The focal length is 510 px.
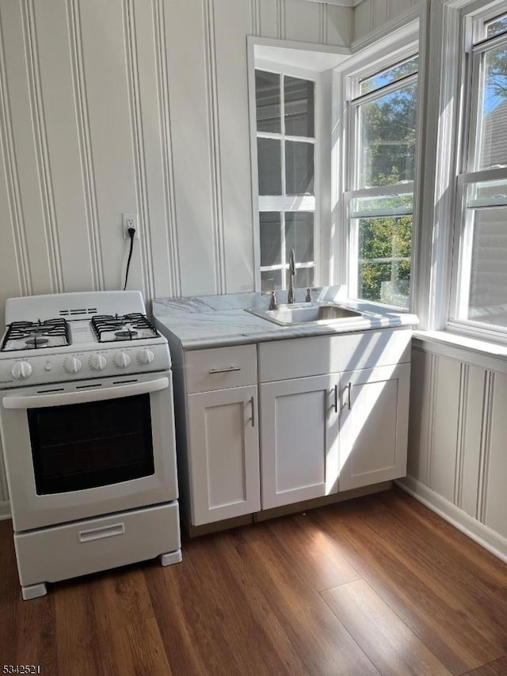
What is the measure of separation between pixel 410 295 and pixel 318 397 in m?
0.72

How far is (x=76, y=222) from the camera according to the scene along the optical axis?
233 centimetres

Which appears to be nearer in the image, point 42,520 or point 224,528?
point 42,520

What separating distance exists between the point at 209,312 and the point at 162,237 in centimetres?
44

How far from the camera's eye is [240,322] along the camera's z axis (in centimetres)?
231

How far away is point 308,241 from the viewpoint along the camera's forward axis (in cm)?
299

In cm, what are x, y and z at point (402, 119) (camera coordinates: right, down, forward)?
(74, -109, 253)

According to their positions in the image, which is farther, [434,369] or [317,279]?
[317,279]

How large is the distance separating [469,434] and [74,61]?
234cm

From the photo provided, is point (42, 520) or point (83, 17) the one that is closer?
point (42, 520)

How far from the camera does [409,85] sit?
2.45 metres

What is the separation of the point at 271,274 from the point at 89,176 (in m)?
1.08

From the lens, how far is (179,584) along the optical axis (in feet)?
6.28

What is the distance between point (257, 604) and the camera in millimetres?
1794

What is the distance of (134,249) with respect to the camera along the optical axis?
2439mm

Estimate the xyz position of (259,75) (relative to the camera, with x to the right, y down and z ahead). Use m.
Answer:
(0.03, -1.39, 2.68)

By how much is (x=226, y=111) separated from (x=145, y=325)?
3.90ft

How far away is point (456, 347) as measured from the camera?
2131mm

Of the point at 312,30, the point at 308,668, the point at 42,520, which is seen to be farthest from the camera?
the point at 312,30

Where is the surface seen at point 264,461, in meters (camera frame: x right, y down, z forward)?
(0.05, 0.53, 2.17)

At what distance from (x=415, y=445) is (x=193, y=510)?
112 cm

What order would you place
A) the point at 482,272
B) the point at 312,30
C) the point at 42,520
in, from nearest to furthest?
the point at 42,520
the point at 482,272
the point at 312,30

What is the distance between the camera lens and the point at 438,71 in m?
2.14
